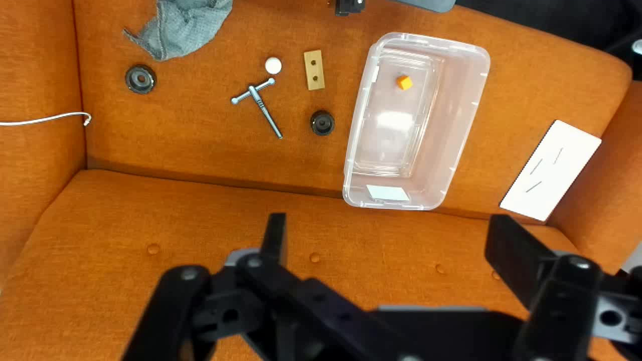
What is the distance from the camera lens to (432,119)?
0.759 meters

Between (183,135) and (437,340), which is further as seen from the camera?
(183,135)

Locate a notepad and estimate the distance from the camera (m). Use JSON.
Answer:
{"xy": [551, 171], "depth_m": 0.887}

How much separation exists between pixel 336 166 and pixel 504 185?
41.6cm

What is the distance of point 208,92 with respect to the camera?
2.224 ft

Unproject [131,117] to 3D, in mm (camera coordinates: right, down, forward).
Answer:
(-348, -119, 678)

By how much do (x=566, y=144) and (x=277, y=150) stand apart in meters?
0.673

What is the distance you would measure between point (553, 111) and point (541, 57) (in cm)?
13.0

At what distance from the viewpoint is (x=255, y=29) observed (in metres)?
0.643

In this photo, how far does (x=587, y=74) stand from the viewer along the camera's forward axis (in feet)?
2.622

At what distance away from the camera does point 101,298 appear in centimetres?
56.0

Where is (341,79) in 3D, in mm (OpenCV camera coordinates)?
(39, -198, 711)

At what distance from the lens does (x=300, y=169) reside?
0.783 m

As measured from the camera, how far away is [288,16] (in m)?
0.642

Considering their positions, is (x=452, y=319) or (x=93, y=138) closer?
(x=452, y=319)

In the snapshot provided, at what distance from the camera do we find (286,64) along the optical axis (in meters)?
0.680

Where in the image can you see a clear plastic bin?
(351, 150)

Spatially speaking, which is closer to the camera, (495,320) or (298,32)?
(495,320)

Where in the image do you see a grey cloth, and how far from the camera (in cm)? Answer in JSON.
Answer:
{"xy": [188, 27], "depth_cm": 58.6}

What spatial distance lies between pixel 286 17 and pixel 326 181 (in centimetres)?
33.9
